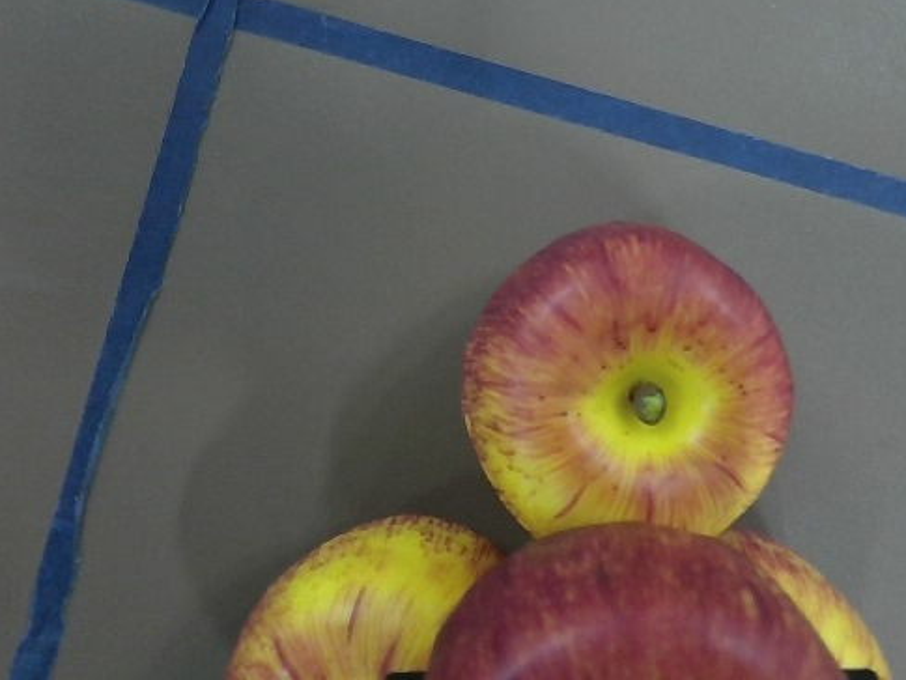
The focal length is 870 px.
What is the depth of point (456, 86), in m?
0.227
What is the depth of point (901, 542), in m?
0.240
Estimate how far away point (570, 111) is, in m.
0.231
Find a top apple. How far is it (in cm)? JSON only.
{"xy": [630, 395], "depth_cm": 17.8}
